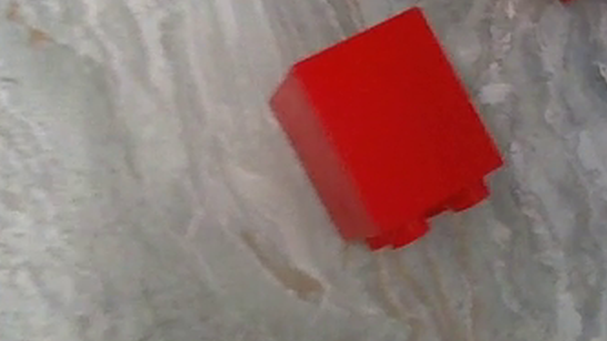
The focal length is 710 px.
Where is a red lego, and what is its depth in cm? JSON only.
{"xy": [387, 126], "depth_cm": 14.5}
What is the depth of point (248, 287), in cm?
16.4
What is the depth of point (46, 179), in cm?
15.8
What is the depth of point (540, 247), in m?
0.182
